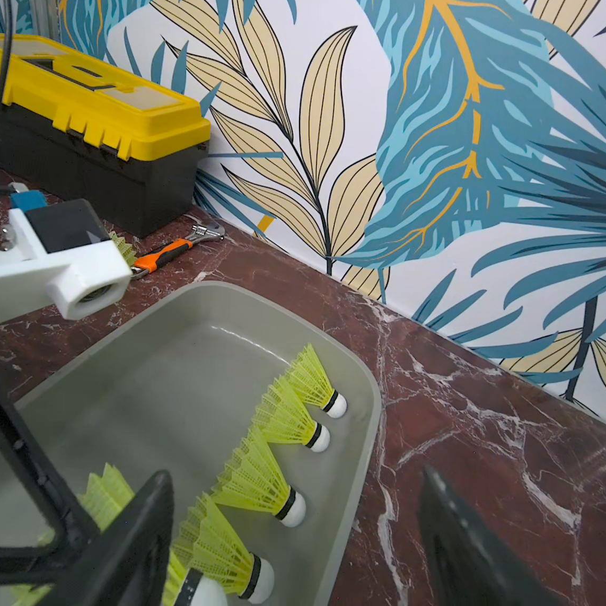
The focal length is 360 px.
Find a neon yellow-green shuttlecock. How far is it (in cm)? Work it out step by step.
Pixel: (252, 485)
Edges: (227, 461), (303, 498)
Span in the image = sqrt((303 - 227)**2 + (498 - 461)**2) = 85 px
Actual span ~ 7.5 cm
Depth = focal length * actual span / span in the image = 360 * 7.5 / 85 = 31.8 cm
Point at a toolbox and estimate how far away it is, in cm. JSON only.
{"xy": [99, 136], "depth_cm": 47.0}
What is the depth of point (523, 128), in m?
0.471
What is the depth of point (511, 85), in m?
0.458
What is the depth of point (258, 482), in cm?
30.1
